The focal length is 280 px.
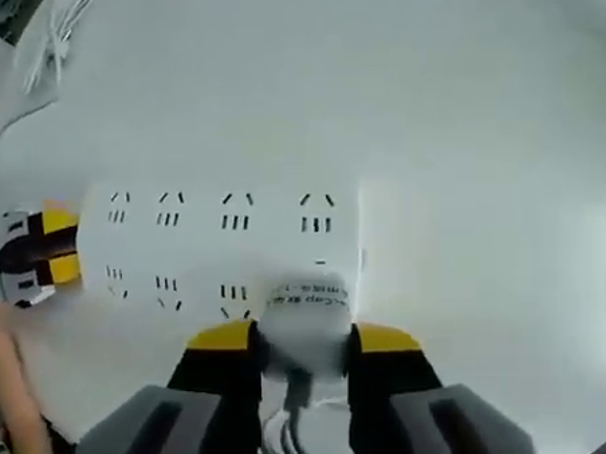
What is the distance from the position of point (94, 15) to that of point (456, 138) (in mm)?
449

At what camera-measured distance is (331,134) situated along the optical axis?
181 mm

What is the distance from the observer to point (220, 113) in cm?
19.0

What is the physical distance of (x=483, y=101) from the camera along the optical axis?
0.560 ft

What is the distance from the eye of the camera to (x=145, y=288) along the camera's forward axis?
16.6 cm

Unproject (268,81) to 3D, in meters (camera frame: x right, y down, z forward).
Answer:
(-0.025, -0.107, 0.187)

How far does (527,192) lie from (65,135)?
1.408 feet

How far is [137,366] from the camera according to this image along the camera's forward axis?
0.620 ft

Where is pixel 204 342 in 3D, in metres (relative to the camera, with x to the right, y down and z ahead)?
(-0.035, 0.042, 0.093)

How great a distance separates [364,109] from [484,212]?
0.11 m

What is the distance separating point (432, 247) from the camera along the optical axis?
0.17m

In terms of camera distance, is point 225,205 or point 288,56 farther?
point 288,56

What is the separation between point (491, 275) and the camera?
6.52 inches

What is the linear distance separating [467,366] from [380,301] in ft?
0.30

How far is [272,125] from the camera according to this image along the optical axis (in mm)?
185

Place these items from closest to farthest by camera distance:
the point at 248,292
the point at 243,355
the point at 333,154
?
the point at 243,355 < the point at 248,292 < the point at 333,154

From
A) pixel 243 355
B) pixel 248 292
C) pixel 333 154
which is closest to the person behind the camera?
pixel 243 355

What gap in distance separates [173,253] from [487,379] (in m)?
0.24

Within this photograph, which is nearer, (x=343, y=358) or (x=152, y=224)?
(x=343, y=358)

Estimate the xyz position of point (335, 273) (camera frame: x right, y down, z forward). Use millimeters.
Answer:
(17, 25, 150)

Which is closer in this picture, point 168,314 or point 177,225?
point 177,225

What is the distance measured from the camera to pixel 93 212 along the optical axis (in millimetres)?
167

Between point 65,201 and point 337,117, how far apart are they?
26.2 centimetres
